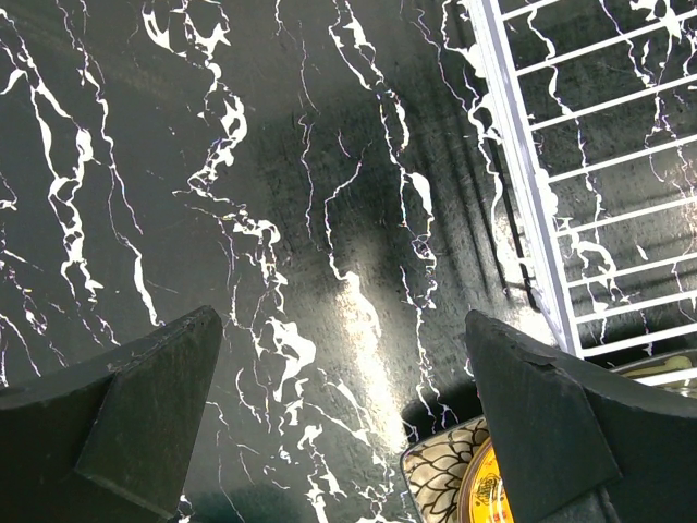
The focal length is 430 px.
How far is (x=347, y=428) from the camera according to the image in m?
0.285

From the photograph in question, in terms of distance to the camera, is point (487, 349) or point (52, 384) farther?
point (487, 349)

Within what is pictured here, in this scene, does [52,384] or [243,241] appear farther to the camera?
[243,241]

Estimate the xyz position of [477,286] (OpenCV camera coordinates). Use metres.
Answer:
(0.078, 0.013, 0.261)

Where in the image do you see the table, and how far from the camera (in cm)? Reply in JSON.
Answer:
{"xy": [271, 163], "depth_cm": 26.7}

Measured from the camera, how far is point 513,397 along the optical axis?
0.360 ft

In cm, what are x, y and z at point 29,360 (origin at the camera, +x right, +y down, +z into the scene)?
(-23.6, 7.0, 30.9)

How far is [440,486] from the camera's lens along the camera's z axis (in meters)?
0.263

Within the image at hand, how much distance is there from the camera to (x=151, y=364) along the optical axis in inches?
3.76

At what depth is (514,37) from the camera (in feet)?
0.784

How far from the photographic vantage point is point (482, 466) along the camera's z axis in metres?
0.252

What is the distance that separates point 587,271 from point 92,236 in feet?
1.057

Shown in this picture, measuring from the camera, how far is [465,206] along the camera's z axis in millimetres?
255

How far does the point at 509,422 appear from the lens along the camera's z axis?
0.370ft

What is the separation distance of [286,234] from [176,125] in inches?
3.92

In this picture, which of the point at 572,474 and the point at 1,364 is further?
the point at 1,364

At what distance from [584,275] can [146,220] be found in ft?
0.920

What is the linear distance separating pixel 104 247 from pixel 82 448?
0.255 metres
